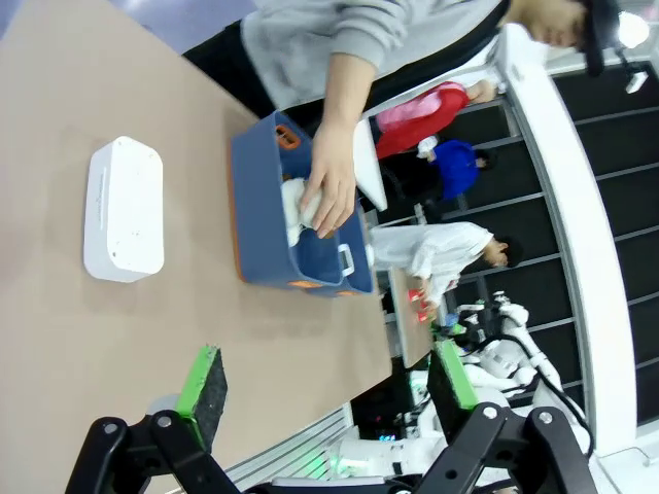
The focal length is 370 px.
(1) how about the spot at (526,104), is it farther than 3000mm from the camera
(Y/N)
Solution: Y.
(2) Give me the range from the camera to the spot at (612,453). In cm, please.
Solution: 317.7cm.
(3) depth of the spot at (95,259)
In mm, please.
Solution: 293mm.
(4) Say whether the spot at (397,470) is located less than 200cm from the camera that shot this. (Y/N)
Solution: Y.
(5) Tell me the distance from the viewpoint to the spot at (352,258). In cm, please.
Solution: 87.8cm.
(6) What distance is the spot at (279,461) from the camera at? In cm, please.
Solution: 74.5cm.
